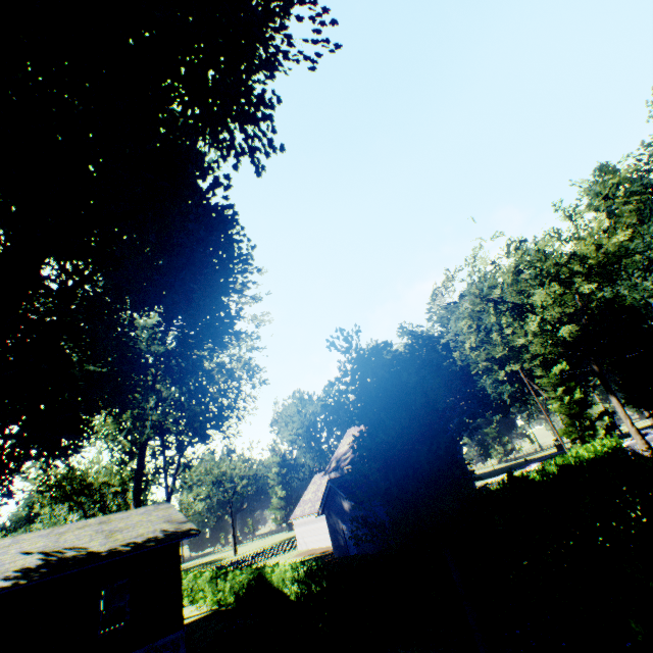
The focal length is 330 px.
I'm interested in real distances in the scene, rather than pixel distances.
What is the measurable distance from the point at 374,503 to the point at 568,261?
2546 cm

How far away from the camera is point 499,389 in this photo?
6097 cm

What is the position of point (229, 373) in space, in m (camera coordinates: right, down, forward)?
(-8.65, 4.21, 29.00)

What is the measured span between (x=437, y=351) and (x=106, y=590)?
2683 inches

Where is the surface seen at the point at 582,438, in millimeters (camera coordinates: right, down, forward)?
(36866, 16115, 47094)

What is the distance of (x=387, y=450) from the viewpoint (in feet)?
29.2

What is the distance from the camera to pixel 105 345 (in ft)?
60.8

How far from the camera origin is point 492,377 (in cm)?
6581

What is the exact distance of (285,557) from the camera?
1463 inches

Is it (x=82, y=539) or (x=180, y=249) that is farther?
(x=82, y=539)

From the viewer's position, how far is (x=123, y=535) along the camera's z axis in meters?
15.2

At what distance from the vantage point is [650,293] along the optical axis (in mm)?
46281

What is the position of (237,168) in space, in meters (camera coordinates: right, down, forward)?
(-2.41, -4.26, 8.82)

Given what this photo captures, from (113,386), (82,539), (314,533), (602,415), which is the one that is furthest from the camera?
(602,415)

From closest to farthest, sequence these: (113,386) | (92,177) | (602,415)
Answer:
1. (92,177)
2. (113,386)
3. (602,415)

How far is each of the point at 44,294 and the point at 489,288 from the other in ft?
216

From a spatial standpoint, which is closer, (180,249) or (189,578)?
(180,249)

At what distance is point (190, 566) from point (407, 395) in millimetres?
84938

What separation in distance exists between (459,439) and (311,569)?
10.4 metres

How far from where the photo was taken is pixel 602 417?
151 ft

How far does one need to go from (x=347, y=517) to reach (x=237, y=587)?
31.5 feet

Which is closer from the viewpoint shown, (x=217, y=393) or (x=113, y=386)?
(x=113, y=386)

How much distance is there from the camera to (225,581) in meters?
21.9
